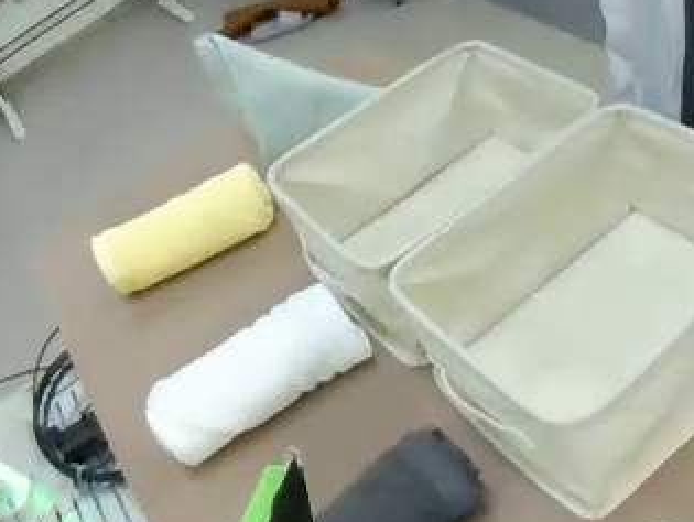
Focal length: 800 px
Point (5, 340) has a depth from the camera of 2.51 m.
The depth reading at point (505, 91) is 0.84 m.
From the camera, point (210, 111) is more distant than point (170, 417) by 2.32 m.
